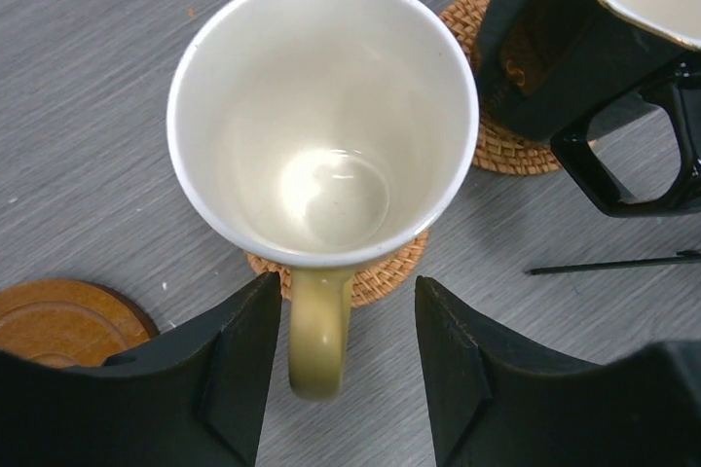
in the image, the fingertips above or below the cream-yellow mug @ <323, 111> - below
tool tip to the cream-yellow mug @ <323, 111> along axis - 3 cm
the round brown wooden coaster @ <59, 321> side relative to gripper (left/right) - left
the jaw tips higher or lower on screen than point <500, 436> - higher
